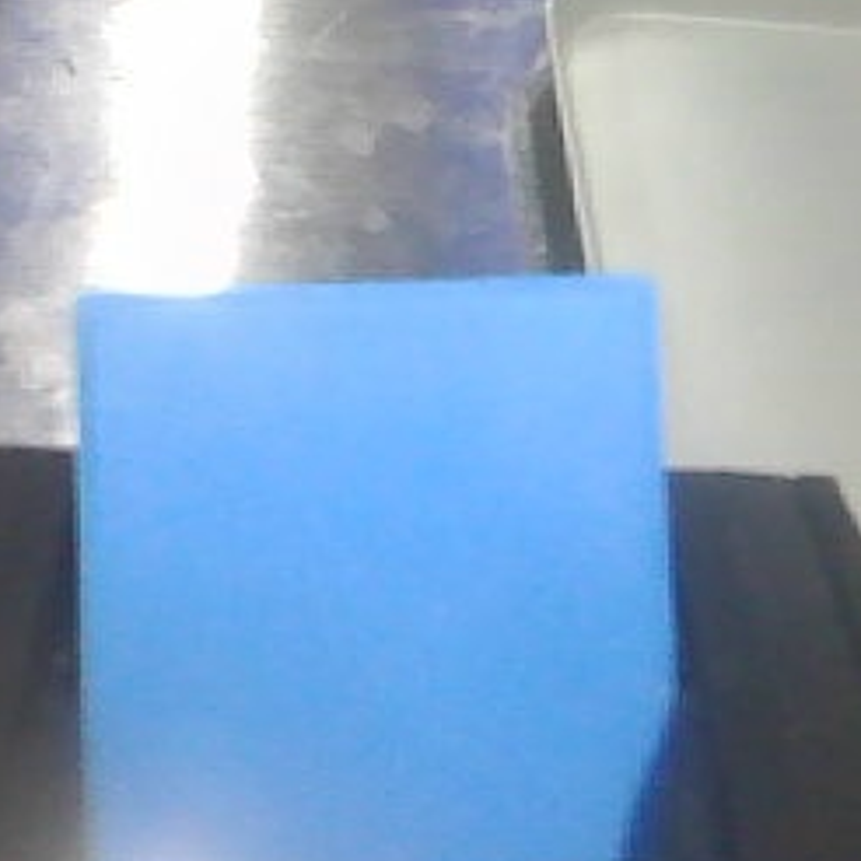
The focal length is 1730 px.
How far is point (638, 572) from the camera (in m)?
0.10
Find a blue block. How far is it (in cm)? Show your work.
Pixel: (376, 533)
Endpoints: (82, 596), (666, 575)
Apparent size = √((666 − 82)² + (596 − 575)²) = 584 px
Actual size ≈ 3.4 cm
Distance = focal length × actual size ÷ apparent size = 1730 × 3.4 ÷ 584 = 10.1 cm
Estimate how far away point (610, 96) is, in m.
0.42
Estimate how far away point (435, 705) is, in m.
0.10
